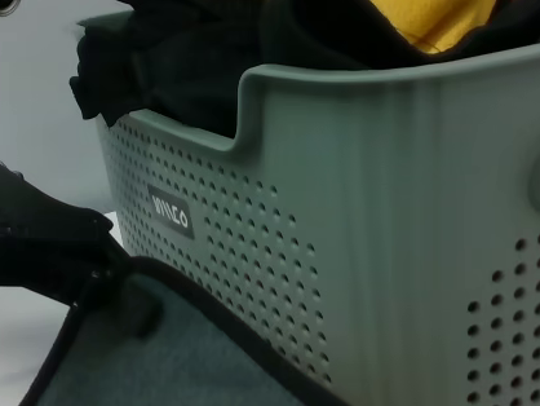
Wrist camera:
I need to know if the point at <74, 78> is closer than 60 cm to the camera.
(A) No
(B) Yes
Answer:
B
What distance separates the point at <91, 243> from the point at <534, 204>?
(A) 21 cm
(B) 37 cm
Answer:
A
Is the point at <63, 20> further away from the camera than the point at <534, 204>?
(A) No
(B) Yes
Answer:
B
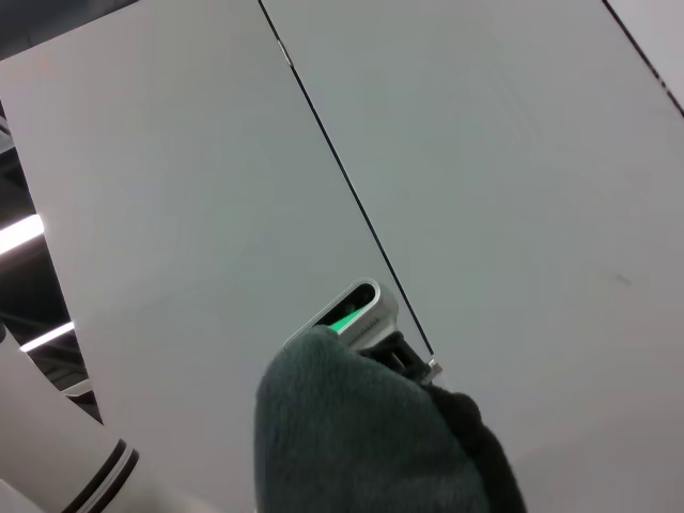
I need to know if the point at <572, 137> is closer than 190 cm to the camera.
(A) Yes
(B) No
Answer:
A
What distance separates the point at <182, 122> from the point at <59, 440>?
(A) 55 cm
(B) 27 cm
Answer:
A
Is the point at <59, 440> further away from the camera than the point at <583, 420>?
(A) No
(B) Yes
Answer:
A
